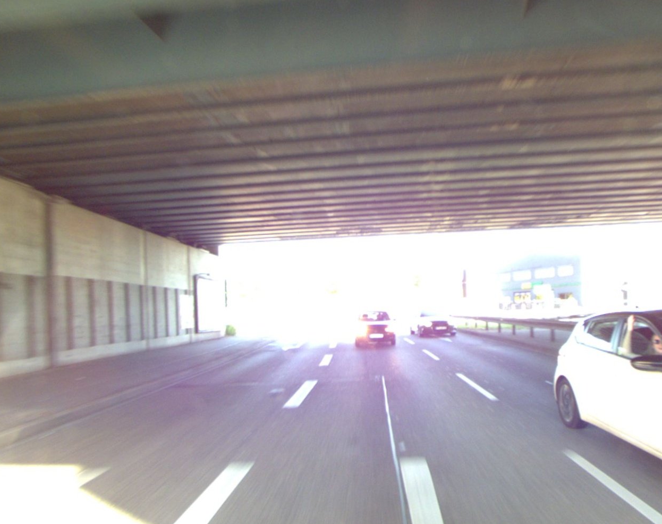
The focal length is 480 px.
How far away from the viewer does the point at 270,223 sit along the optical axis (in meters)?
20.1

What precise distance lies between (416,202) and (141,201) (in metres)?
8.79

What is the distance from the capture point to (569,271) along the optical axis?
60.1 meters

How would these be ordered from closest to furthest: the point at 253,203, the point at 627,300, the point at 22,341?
the point at 22,341 < the point at 253,203 < the point at 627,300

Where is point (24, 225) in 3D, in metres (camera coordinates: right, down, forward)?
(-7.26, -0.81, 12.69)

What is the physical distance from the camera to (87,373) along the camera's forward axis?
13.1m

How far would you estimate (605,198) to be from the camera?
15.6 meters

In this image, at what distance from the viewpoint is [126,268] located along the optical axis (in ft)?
57.1

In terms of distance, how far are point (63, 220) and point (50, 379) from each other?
4497 millimetres

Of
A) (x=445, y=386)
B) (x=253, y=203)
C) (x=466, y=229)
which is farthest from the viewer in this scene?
(x=466, y=229)

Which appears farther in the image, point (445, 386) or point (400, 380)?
point (400, 380)

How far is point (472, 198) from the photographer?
51.9 feet

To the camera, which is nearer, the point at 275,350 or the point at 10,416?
the point at 10,416

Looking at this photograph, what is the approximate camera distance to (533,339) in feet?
56.4

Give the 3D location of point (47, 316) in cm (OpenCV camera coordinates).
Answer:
(-716, 148, 1321)

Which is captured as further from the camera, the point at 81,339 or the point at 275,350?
the point at 275,350

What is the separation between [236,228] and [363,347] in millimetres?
7289

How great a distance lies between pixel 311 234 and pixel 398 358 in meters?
9.65

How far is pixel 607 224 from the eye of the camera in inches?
825

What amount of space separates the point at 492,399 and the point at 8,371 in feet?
35.2

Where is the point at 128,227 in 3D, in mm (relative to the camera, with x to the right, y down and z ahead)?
(-6790, -1085, 17736)

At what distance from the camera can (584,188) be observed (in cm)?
1455

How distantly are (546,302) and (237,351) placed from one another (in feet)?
167
